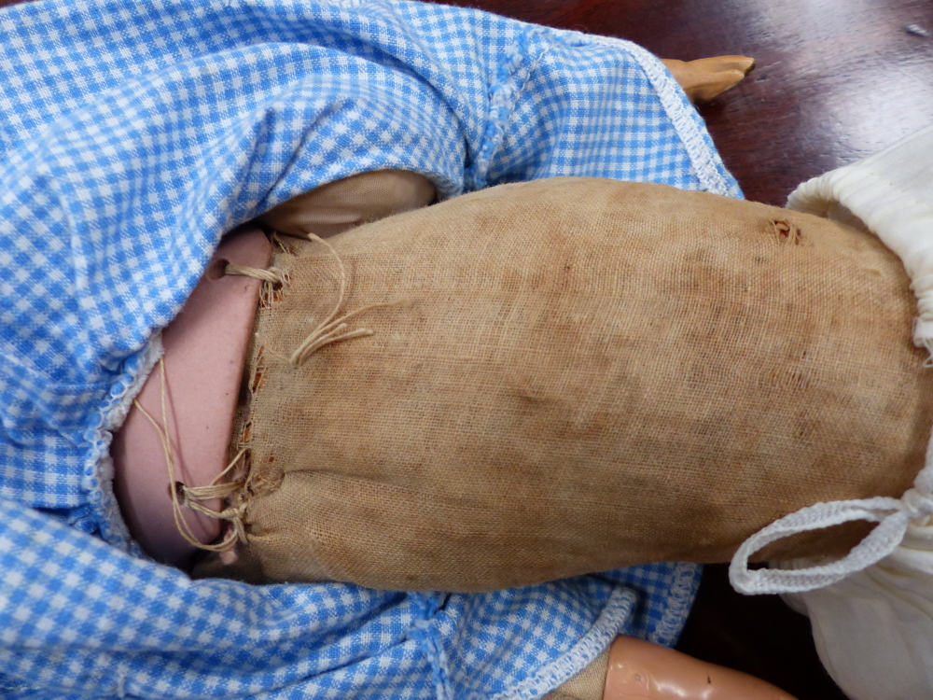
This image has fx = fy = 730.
Question: So how far away from us is the skin-toned doll part near column 189, row 406 in this picture, in mm?
Answer: roughly 156 millimeters

Question: the depth at the doll's arm near column 351, row 203, in mm?
Answer: roughly 175 millimeters

Question: Is pixel column 390, row 441 more distant from the camera than 91 millimeters?
Answer: yes

Question: Range to pixel column 257, row 23, in mm?
Answer: roughly 185 millimeters

Question: Which is nearer to the camera, would you say: pixel column 546, row 239 or pixel column 452, row 113?
Answer: pixel column 546, row 239

Question: dist the skin-toned doll part near column 189, row 406 to the doll's arm near column 351, row 203, in mm?
Answer: roughly 60 millimeters

